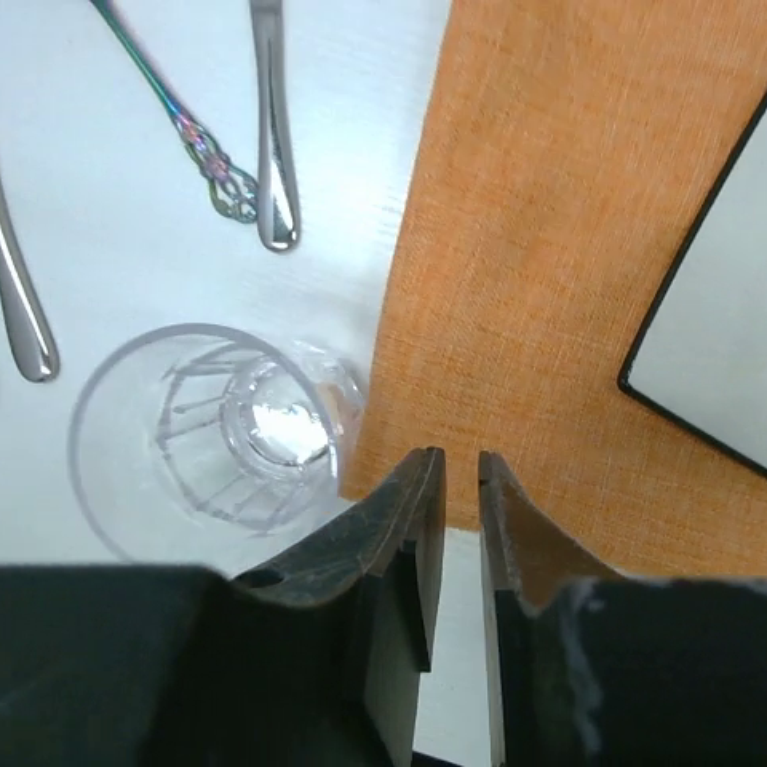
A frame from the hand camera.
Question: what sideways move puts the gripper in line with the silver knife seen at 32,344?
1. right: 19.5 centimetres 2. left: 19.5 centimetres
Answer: 2.

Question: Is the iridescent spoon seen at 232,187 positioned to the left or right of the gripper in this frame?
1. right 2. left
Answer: 2.

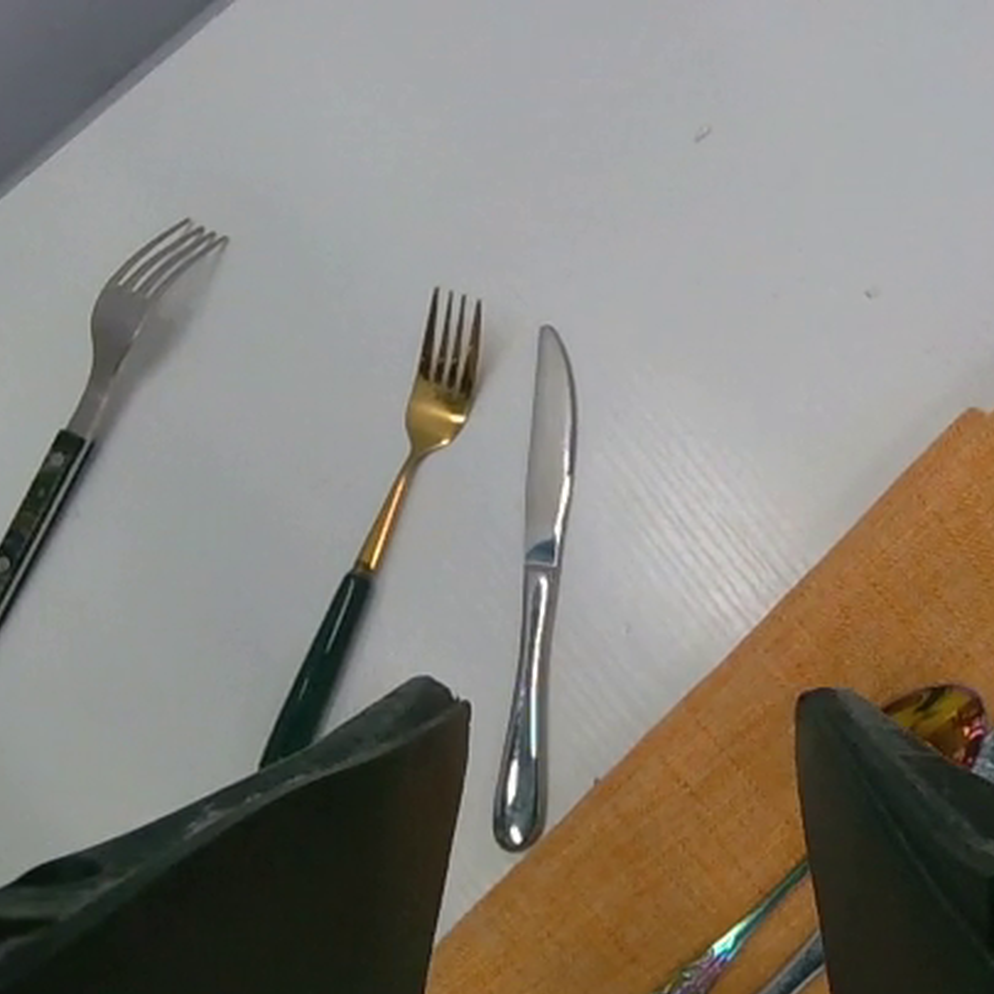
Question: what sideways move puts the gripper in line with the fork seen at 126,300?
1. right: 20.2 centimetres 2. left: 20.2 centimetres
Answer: 2.

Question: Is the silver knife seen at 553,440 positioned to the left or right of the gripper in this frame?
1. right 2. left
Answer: 2.

